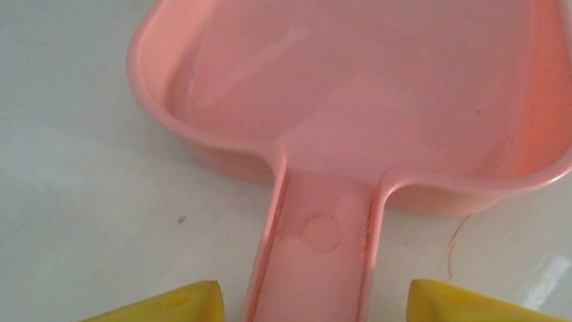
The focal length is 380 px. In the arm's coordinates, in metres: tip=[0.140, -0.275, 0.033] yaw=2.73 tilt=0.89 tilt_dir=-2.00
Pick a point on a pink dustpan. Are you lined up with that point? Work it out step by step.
Pink dustpan: at (367, 74)
Where the gripper would land if lowered straight down: (314, 304)
Offset right in the picture: about 0.021 m
Offset up in the picture: about 0.082 m
Picture right, in the arm's axes = (cos(yaw), sin(yaw)) = (cos(2.73), sin(2.73)) = (-0.916, 0.400)
Picture up, in the arm's axes = (-sin(yaw), cos(yaw)) = (-0.400, -0.916)
Move = offset right * picture right + offset up * picture up = 0.021 * (-0.916, 0.400) + 0.082 * (-0.400, -0.916) = (-0.052, -0.067) m
Goal = tip + move = (0.140, -0.275) + (-0.052, -0.067) = (0.088, -0.342) m
Length of the move = sqrt((-0.052)^2 + (-0.067)^2) = 0.085 m
Lined up (within 0.02 m)? 0.085 >= 0.02, so no
